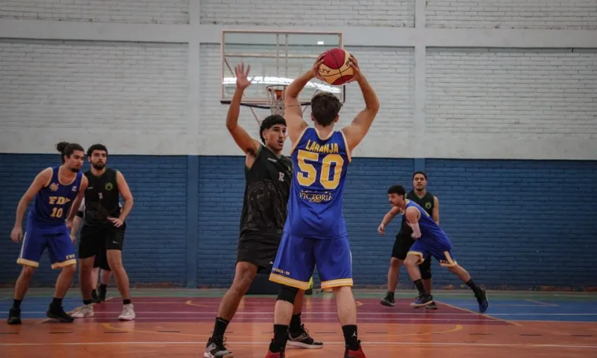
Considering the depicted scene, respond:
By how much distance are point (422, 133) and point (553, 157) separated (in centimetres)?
301

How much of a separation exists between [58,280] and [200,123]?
801 cm

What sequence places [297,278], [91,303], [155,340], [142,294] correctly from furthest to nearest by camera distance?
[142,294]
[91,303]
[155,340]
[297,278]

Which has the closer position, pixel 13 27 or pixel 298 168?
pixel 298 168

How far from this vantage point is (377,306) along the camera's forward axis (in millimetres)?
11938

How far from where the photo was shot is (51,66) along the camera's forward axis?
16.5 meters

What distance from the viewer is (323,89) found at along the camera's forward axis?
587 inches

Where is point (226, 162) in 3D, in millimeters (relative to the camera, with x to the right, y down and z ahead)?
(-1620, -361, 16641)

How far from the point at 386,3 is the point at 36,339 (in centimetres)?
1206

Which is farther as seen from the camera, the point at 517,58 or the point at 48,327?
the point at 517,58

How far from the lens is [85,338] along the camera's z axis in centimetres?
746

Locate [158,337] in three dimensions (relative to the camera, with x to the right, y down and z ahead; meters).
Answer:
(-1.45, 1.64, 7.66)

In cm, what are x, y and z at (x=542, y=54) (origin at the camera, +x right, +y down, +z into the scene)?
(560, -285, 1695)

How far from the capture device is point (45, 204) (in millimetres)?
8992

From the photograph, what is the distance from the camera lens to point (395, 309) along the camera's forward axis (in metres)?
11.5

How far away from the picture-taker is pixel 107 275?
12.3 m

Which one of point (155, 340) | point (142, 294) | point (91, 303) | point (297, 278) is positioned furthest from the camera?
point (142, 294)

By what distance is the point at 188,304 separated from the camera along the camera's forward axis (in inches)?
479

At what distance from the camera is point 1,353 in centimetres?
641

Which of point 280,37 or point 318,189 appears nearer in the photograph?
point 318,189

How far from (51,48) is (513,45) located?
34.2ft

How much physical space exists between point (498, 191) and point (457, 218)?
3.78 feet

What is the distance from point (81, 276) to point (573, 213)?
11458mm
